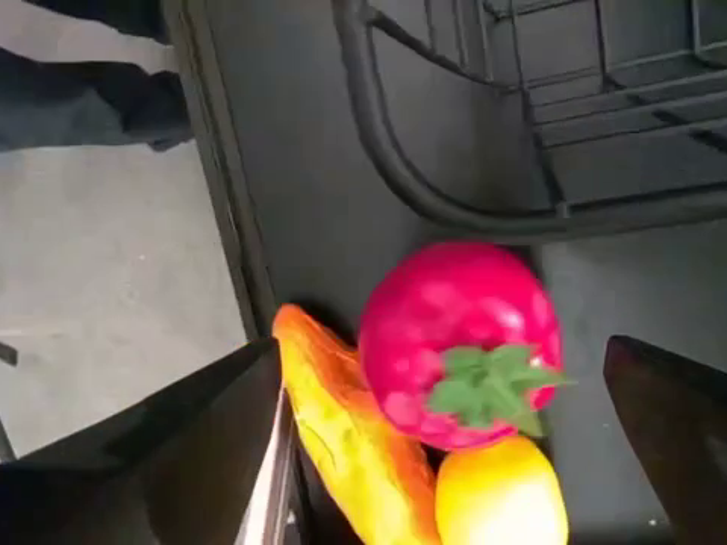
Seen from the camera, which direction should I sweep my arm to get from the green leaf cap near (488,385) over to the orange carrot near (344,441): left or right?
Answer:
left
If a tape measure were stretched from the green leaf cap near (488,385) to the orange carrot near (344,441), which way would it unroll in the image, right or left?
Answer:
left
